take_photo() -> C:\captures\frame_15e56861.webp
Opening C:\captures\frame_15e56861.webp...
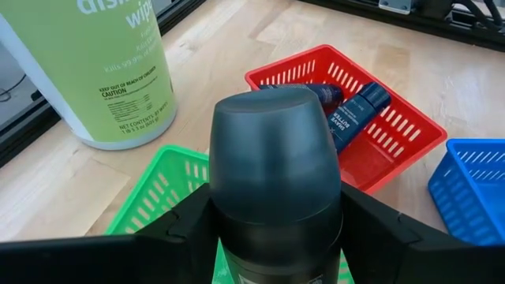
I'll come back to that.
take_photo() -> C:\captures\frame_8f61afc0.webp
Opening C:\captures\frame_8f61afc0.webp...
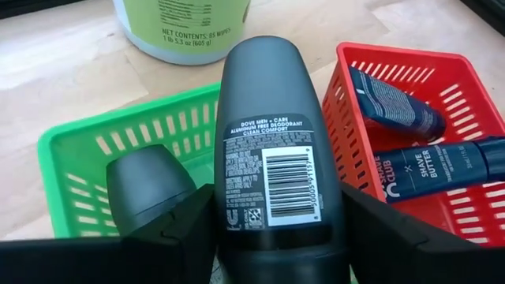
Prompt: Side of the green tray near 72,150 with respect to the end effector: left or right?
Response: Left, that's it.

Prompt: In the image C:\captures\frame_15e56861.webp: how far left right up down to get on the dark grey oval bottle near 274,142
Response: Adjust 0.004 m to the left and 0.031 m up.

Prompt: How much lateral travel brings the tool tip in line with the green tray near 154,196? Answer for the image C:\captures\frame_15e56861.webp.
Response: About 0.085 m to the left.

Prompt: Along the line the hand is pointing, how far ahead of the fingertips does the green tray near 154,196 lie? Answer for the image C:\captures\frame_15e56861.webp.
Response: Around 0.068 m to go.

